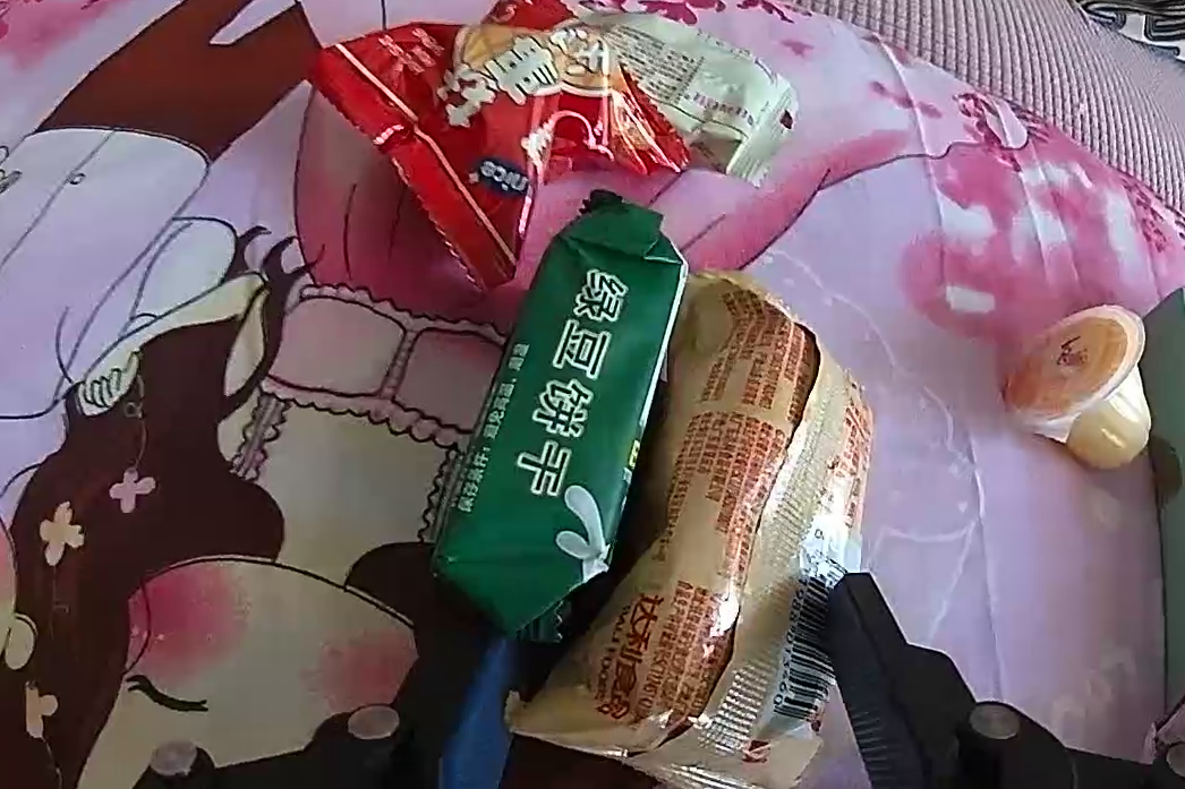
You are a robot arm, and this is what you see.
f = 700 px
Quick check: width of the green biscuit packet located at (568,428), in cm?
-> 2.5 cm
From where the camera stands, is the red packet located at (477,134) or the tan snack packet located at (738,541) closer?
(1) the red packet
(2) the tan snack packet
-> 2
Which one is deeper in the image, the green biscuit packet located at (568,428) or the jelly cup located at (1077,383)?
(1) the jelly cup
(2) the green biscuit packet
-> 1
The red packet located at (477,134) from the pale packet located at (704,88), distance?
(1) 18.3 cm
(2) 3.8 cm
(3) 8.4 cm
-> 3
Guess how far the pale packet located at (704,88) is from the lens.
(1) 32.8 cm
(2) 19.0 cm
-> 2
